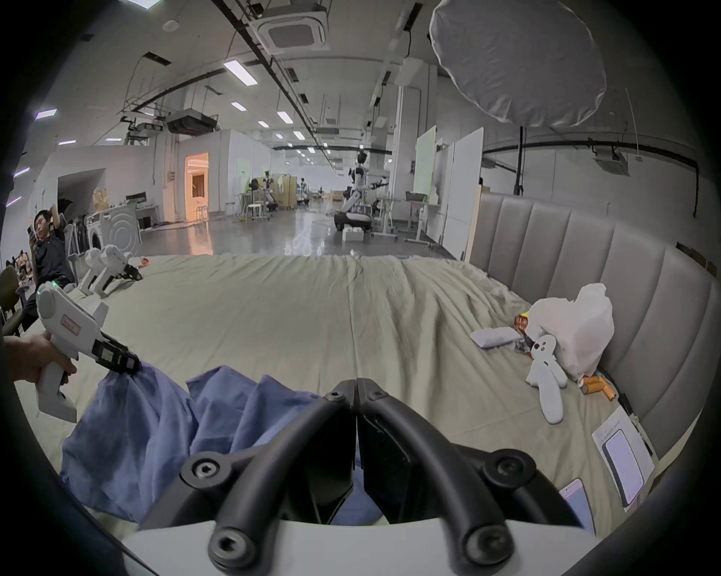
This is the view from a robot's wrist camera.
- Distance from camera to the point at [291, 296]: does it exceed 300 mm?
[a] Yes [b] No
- [a] Yes
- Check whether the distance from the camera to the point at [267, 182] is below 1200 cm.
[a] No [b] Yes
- [b] Yes
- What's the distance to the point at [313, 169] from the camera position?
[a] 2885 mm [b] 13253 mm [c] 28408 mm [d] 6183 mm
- [d] 6183 mm
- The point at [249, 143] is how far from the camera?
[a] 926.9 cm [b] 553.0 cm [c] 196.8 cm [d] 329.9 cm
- [b] 553.0 cm
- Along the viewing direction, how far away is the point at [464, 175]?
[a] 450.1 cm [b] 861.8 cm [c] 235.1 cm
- [c] 235.1 cm
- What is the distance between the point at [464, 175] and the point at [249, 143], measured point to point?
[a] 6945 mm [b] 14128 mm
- [a] 6945 mm
